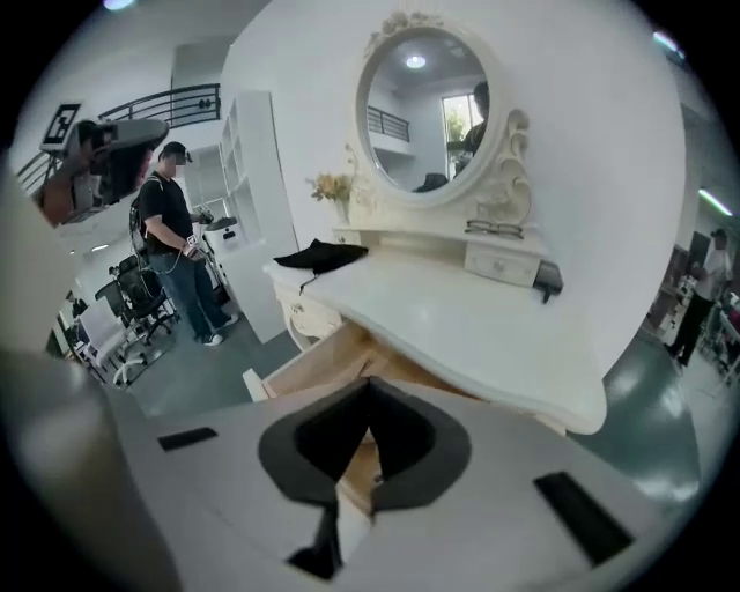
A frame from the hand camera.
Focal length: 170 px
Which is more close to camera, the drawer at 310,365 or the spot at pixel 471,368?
The spot at pixel 471,368 is in front.
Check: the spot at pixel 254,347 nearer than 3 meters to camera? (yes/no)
yes
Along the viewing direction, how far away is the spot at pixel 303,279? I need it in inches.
The depth is 18.8 inches.
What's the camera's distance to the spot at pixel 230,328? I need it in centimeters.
Approximately 149.9 centimeters.
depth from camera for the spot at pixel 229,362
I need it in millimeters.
Maybe 1129 millimeters.
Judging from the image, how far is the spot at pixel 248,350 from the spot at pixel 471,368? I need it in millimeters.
Somewhere around 1590 millimeters.
